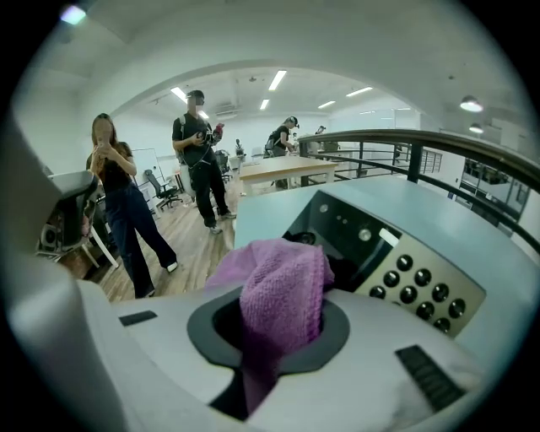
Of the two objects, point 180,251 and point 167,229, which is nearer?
point 180,251

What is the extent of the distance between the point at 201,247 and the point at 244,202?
1361 mm

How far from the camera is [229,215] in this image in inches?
78.37

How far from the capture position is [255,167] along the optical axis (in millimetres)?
1182

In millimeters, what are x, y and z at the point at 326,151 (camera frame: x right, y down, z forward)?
(992, -1087, 2019)

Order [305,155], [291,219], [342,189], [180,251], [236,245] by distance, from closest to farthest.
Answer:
[236,245] < [291,219] < [342,189] < [180,251] < [305,155]

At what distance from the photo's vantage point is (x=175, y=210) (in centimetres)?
267.6

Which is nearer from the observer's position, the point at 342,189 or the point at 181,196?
the point at 342,189

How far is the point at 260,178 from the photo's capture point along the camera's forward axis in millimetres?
902

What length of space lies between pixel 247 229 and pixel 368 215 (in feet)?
0.801

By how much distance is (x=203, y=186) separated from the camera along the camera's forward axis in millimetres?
1404

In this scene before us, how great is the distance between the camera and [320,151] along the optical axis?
6.338 feet

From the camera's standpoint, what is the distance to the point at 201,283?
98.7cm

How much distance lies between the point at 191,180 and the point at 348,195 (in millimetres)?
1542

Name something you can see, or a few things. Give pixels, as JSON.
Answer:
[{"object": "purple cloth", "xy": [283, 288]}]

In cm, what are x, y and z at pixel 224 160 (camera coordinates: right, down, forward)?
(-179.9, -199.4, 450.9)

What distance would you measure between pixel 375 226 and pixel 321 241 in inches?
1.82

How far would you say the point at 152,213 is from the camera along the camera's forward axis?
2.645m
